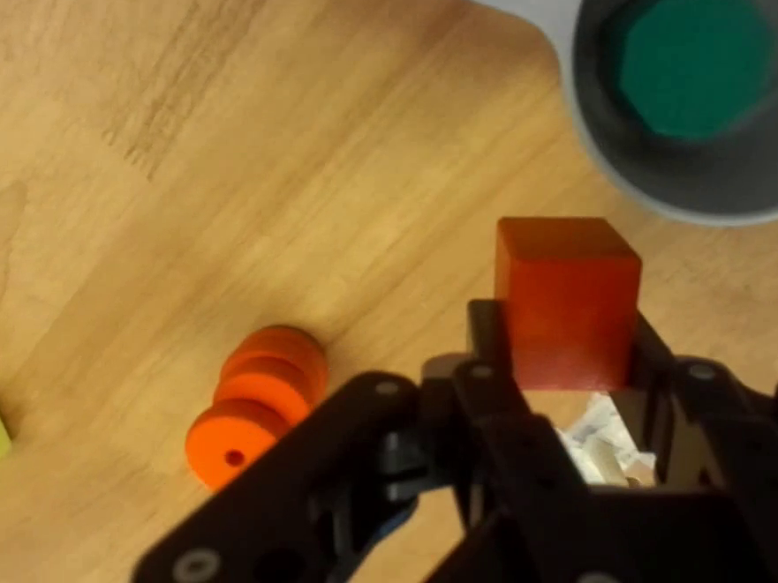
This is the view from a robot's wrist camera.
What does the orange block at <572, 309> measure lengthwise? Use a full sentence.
A ruler laid along the orange block at <572, 309> would read about 4.3 cm.
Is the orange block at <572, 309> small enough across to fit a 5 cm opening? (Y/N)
Y
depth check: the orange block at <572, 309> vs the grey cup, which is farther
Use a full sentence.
Between the orange block at <572, 309> and the grey cup, the one lying at greater depth is the grey cup.
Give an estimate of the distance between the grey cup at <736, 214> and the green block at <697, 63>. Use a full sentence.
distance from the grey cup to the green block at <697, 63> is roughly 4.1 cm
